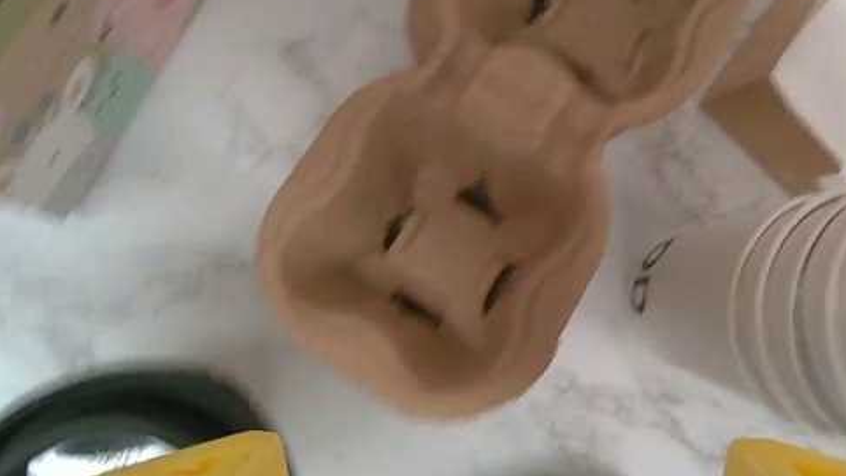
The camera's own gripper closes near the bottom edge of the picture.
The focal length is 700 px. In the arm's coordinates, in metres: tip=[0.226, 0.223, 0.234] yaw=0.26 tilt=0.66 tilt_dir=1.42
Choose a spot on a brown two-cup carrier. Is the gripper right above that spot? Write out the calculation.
Brown two-cup carrier: pixel (502, 127)
Spot straight below the gripper: (387, 374)
Error right in the picture: about 0.037 m
Error up in the picture: about 0.079 m
Picture right, in the arm's axes = (cos(yaw), sin(yaw)) = (cos(0.26), sin(0.26)) = (0.966, 0.257)
Picture up, in the arm's axes = (-sin(yaw), cos(yaw)) = (-0.257, 0.966)
Move = error right * picture right + error up * picture up = 0.037 * (0.966, 0.257) + 0.079 * (-0.257, 0.966) = (0.015, 0.086) m
Goal = tip + move = (0.226, 0.223) + (0.015, 0.086) = (0.241, 0.309) m
Distance to move = sqrt(0.015^2 + 0.086^2) = 0.087 m
Lined up (within 0.02 m)? 0.087 >= 0.02, so no
